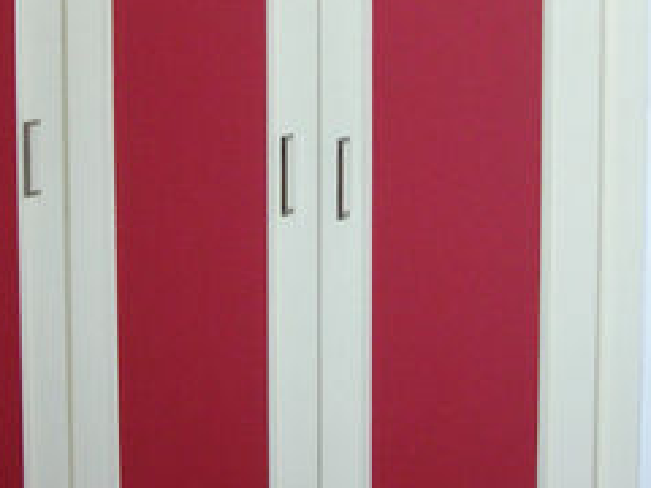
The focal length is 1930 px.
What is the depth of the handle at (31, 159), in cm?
342.4
